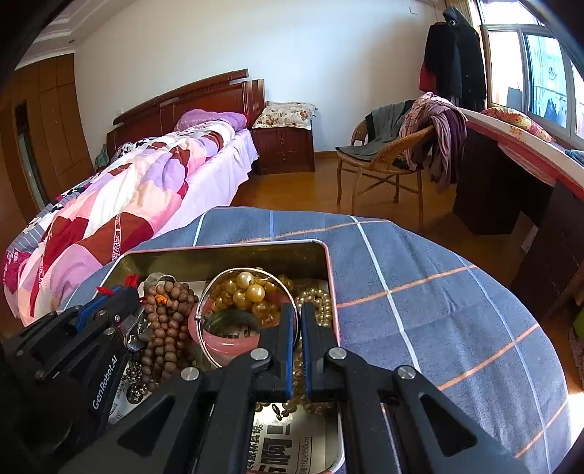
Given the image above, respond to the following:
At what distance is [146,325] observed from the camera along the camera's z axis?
0.126 m

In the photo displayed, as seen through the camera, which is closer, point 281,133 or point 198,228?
point 198,228

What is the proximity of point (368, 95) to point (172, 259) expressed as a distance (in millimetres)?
2309

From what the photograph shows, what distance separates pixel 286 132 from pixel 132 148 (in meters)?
1.432

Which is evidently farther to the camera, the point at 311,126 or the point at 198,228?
the point at 311,126

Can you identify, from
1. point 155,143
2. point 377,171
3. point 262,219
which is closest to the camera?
point 262,219

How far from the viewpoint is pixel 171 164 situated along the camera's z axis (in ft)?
2.381

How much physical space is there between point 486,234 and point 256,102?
208.7 centimetres

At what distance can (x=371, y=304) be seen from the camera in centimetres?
16.3

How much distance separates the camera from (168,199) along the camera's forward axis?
642 millimetres

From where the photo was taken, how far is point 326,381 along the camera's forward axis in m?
0.067

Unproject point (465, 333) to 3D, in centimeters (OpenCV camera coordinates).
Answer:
(12.8, 6.1, 12.3)

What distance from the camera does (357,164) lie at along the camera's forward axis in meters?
0.950

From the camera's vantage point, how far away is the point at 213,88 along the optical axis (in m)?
1.597

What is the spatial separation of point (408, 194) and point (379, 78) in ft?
4.146

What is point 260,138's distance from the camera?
173.1 cm

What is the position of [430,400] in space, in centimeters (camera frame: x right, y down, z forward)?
(4.3, 4.7, 4.9)
